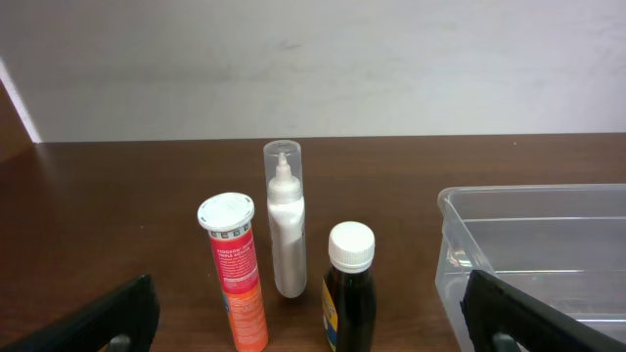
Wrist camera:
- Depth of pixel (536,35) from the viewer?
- 53.0 cm
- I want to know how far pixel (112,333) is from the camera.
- 7.5 cm
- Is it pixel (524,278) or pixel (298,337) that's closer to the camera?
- Pixel (298,337)
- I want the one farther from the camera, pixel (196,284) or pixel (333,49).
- Pixel (333,49)
